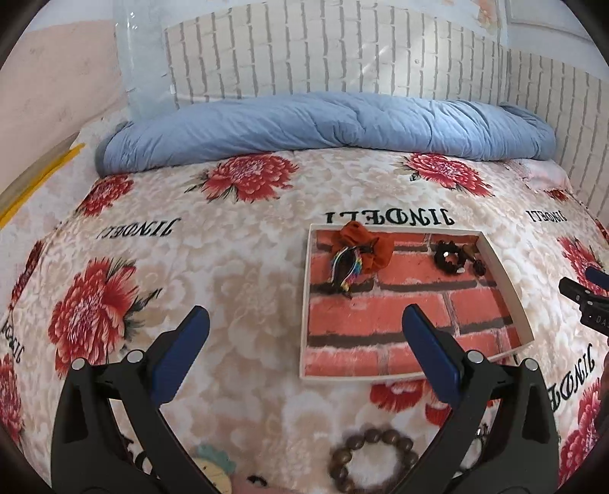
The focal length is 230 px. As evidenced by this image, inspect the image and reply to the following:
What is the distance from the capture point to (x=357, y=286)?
12.65 inches

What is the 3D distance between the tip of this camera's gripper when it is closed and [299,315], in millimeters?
173

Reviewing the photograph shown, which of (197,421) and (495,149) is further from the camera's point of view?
(495,149)

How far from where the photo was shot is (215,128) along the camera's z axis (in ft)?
2.133

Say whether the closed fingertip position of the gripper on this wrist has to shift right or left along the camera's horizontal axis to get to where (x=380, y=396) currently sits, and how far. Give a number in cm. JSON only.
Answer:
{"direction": "right", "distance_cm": 8.4}

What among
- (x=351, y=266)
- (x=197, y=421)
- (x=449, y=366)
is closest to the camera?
(x=449, y=366)

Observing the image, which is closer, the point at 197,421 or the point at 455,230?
the point at 197,421

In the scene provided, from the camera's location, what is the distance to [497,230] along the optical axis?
1.260 feet

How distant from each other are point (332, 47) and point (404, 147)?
60.4 centimetres

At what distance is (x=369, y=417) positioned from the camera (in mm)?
193

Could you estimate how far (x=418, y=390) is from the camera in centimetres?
20.8

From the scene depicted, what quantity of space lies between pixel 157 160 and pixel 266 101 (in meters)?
0.447

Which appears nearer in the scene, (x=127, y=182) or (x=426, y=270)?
(x=426, y=270)

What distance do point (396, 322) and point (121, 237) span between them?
57.7 centimetres

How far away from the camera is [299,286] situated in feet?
1.071

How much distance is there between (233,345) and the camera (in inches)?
10.22

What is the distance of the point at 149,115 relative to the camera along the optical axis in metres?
0.891

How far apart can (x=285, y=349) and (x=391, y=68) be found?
1.192m

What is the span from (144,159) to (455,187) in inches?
39.00

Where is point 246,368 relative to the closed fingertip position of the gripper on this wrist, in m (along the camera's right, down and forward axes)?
(-0.066, 0.111, 0.108)

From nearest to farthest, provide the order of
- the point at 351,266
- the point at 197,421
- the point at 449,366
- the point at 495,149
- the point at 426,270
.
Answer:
1. the point at 449,366
2. the point at 197,421
3. the point at 351,266
4. the point at 426,270
5. the point at 495,149

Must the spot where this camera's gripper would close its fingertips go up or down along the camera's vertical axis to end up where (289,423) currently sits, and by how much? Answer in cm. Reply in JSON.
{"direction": "down", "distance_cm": 15.6}

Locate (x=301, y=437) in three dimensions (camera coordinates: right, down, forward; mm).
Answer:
(-3, 202, 180)

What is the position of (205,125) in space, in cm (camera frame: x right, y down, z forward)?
(-32.4, -38.0, 65.3)

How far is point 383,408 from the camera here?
199mm

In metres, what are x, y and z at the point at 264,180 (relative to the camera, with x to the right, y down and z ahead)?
(-0.098, -0.152, 0.563)

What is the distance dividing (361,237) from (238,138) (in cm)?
52.7
